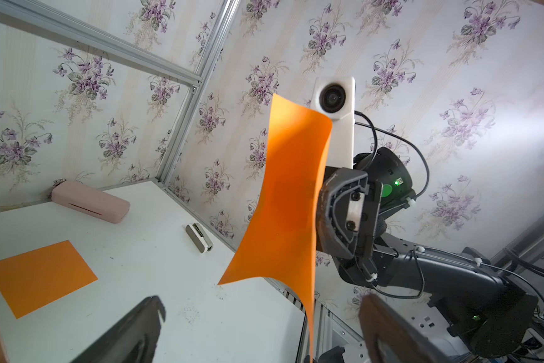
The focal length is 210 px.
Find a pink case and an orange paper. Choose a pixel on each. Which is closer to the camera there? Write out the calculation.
Pink case: pixel (73, 195), depth ~ 53.8 cm
Orange paper: pixel (41, 275), depth ~ 39.8 cm
Comparison: 39.8 < 53.8
Answer: orange paper
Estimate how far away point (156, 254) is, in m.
0.565
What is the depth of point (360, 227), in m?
0.184
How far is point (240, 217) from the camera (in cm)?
82.2
